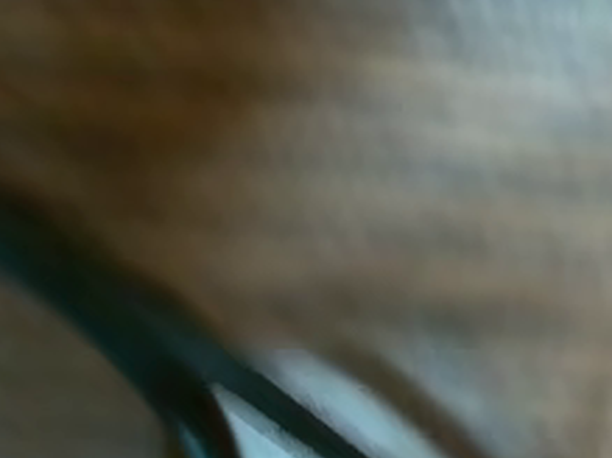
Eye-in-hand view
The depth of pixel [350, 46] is 7.8 centimeters.
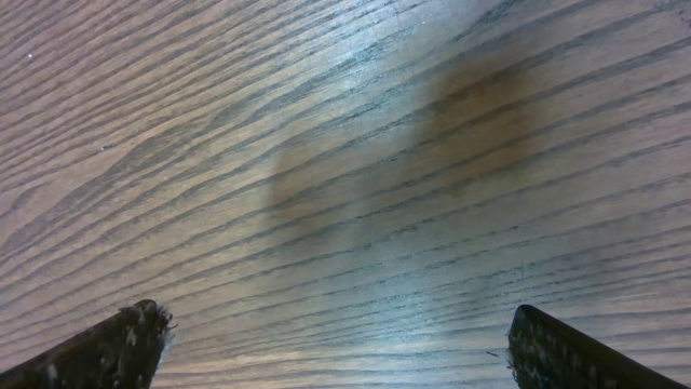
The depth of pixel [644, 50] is 10.5 centimeters.
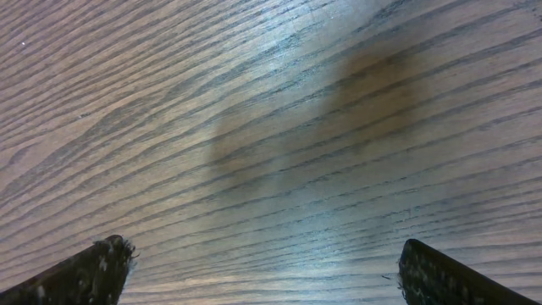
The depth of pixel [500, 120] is 11.4 centimeters.
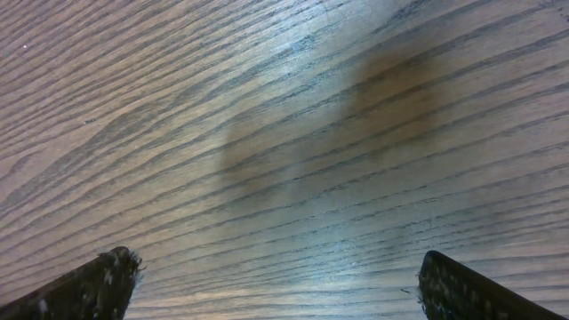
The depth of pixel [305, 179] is 14.2 centimeters.
